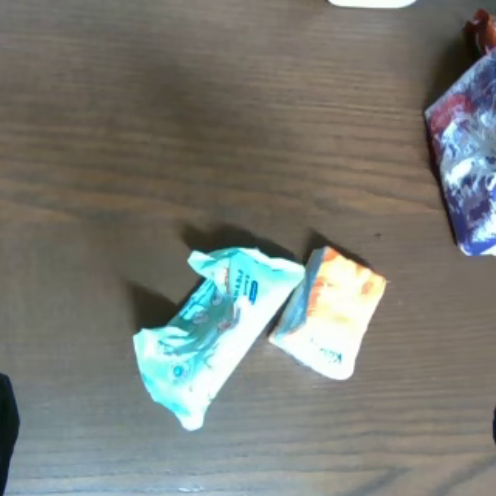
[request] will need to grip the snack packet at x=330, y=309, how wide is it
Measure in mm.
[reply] 52 millimetres
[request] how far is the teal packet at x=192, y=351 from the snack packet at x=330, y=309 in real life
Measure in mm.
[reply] About 92 millimetres.
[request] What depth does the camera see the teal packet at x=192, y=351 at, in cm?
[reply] 29.5 centimetres or so.
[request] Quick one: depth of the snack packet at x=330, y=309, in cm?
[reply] Looks like 32.3 centimetres.
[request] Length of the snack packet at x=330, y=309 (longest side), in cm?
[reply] 7.3 centimetres end to end.
